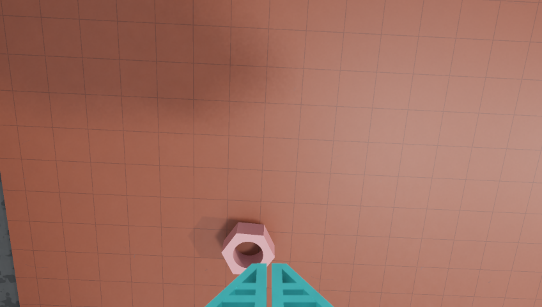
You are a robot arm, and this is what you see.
1. Which is more close to camera, the spot at (89, 281) or the spot at (456, 76)?
Options: the spot at (456, 76) | the spot at (89, 281)
the spot at (456, 76)
2. please estimate depth for the nut at (247, 235)
Options: 0.250 m | 0.364 m | 0.530 m
0.250 m
3. Please tell me the depth of the spot at (89, 110) as seen from the camera.
Options: 0.242 m | 0.127 m
0.242 m
